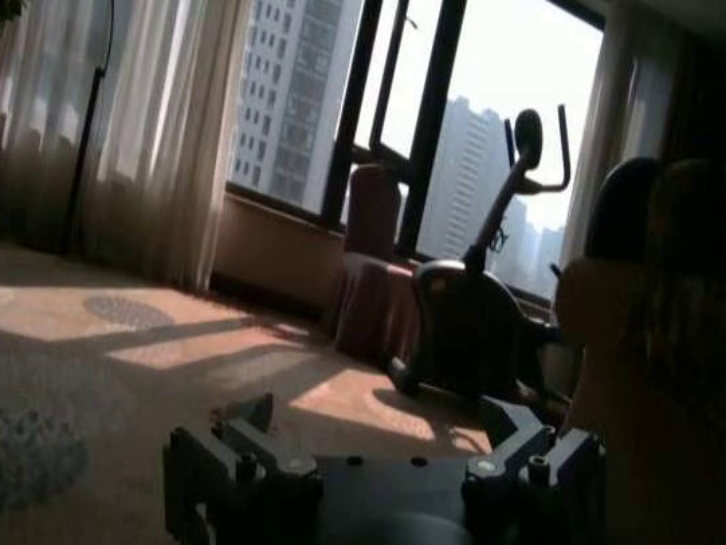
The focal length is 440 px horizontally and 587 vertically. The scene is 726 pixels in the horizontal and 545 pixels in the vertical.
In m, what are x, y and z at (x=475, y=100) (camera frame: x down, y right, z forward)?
(-0.972, 0.843, 3.258)

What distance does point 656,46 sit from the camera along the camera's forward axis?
11.102 feet

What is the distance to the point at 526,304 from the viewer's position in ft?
10.926

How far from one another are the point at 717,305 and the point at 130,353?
1.646m

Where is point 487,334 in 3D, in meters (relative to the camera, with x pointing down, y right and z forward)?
(0.250, 0.668, 2.348)

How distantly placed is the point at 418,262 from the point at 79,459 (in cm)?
245.0

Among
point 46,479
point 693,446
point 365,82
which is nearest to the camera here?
point 46,479

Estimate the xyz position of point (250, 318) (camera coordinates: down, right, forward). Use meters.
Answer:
(0.193, -0.633, 2.428)

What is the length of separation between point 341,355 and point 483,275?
82.4 centimetres

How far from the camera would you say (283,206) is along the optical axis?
117.16 inches

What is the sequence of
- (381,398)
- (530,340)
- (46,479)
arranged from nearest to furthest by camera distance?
(46,479)
(381,398)
(530,340)

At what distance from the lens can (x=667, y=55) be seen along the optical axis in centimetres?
335.7

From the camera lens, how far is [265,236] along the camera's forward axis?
2844 mm

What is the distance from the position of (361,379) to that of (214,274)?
122.2cm

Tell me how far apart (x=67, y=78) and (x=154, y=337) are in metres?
1.580

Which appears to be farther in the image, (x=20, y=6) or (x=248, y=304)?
(x=248, y=304)

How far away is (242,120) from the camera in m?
2.862

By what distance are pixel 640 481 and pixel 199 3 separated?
8.995 feet

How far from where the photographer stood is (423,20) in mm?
3114

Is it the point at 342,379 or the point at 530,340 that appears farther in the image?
the point at 530,340

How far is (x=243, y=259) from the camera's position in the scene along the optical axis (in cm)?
282.0

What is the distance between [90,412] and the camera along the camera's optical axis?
41.97 inches

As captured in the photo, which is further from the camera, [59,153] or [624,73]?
[624,73]
